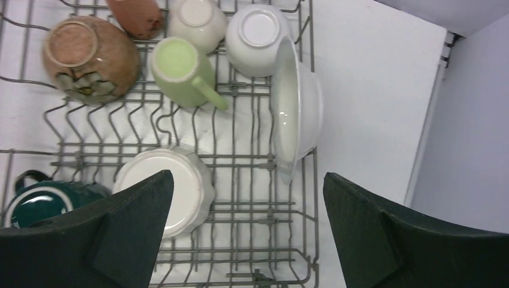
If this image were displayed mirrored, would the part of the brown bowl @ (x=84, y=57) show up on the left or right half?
right

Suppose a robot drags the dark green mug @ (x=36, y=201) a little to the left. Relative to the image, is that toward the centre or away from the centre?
away from the centre

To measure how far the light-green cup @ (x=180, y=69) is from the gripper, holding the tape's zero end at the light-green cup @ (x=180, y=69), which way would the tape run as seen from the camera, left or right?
right

